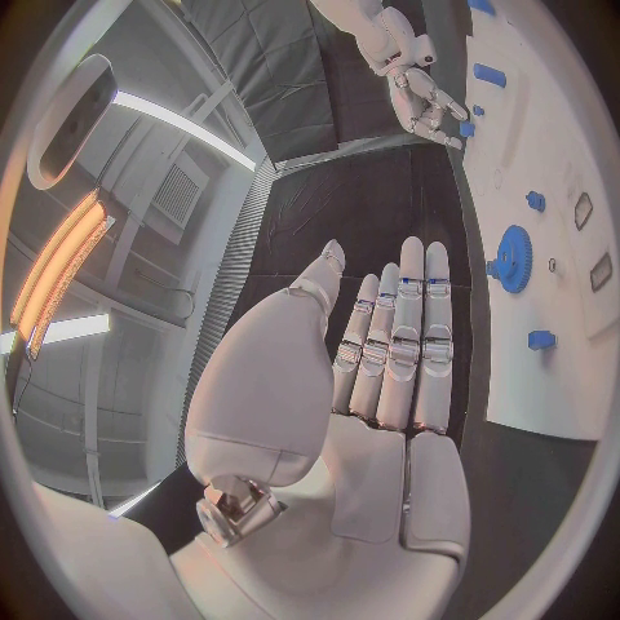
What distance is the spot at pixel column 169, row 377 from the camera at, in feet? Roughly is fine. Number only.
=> 5
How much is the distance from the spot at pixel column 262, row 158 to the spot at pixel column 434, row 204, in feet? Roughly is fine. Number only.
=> 6
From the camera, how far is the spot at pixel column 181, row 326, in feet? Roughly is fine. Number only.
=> 5
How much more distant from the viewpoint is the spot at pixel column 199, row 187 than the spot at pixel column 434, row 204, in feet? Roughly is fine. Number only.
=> 3
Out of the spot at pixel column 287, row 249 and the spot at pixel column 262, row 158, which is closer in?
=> spot at pixel column 287, row 249
